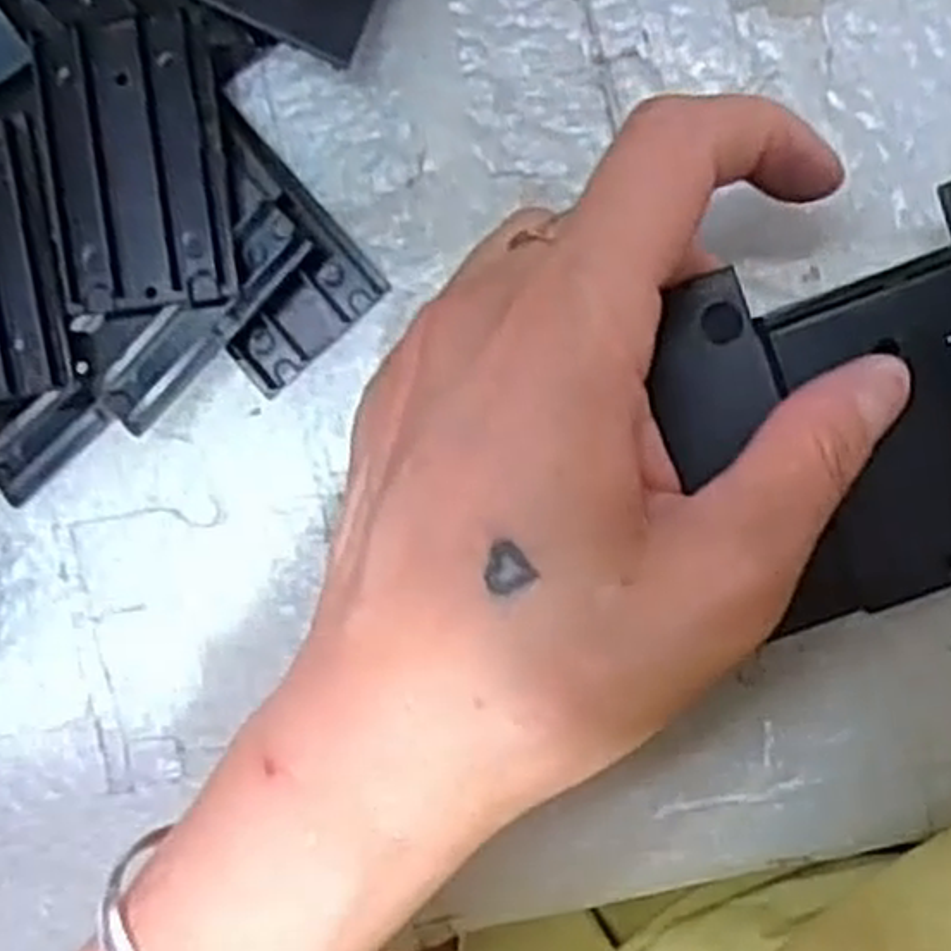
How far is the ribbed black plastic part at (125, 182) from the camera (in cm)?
25.4
